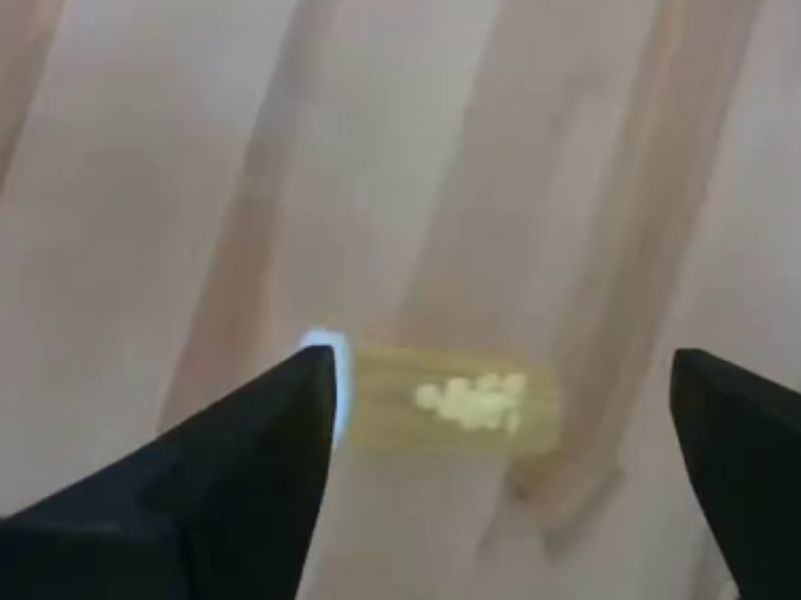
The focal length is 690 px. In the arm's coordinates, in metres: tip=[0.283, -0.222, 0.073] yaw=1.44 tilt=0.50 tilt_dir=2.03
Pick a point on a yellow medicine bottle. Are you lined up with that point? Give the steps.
Yellow medicine bottle: at (450, 401)
Spot straight below the gripper: (376, 315)
Offset right in the image ≈ 0.018 m
Offset up in the image ≈ -0.023 m
Image right, in the arm's axes = (cos(yaw), sin(yaw)) = (cos(1.44), sin(1.44)) = (0.130, 0.991)
Image up, in the arm's axes = (-sin(yaw), cos(yaw)) = (-0.991, 0.130)
Move = offset right × image right + offset up × image up = 0.018 × (0.130, 0.991) + (-0.023) × (-0.991, 0.130) = (0.025, 0.015) m
New position = tip + move = (0.283, -0.222) + (0.025, 0.015) = (0.308, -0.207) m
Distance to move = √(0.025² + 0.015²) = 0.029 m
Lined up (within 0.02 m)? 0.029 ≥ 0.02, so no
